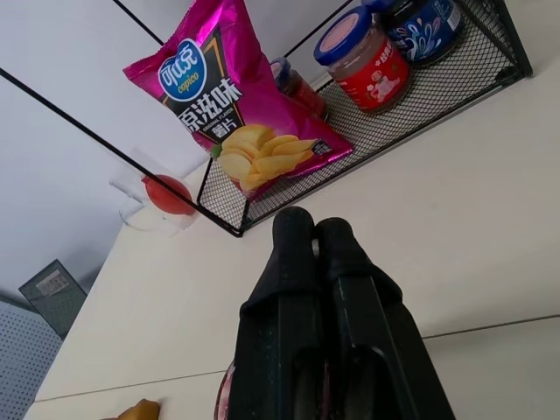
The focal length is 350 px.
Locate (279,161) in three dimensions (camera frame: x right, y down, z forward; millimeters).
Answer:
(4, -46, 330)

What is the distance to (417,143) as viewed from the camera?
27.8 cm

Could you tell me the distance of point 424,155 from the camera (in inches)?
10.47

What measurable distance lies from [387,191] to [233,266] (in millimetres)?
182

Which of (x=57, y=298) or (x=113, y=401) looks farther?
(x=57, y=298)

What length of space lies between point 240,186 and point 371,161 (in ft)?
0.464

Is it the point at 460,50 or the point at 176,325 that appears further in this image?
the point at 176,325

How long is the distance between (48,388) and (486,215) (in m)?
0.687

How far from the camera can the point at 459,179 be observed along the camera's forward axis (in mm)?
231

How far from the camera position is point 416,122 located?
28.5 cm

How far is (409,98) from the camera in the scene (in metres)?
0.315

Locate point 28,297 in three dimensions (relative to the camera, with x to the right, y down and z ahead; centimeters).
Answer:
(-78.0, 27.8, 107.5)

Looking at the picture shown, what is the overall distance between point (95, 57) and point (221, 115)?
1.172ft

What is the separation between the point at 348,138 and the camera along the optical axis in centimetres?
34.8

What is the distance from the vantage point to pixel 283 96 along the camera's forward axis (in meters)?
0.304

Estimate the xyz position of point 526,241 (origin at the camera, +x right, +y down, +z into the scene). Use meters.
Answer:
(0.133, 0.017, 0.180)

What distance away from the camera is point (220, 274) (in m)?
0.381

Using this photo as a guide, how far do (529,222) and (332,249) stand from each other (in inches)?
6.39

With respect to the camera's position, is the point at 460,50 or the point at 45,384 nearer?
the point at 460,50

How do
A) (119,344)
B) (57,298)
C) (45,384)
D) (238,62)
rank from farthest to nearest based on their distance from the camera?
(57,298) → (45,384) → (119,344) → (238,62)

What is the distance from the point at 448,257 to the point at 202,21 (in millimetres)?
262

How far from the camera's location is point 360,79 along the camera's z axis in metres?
0.304

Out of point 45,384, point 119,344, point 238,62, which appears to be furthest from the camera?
point 45,384
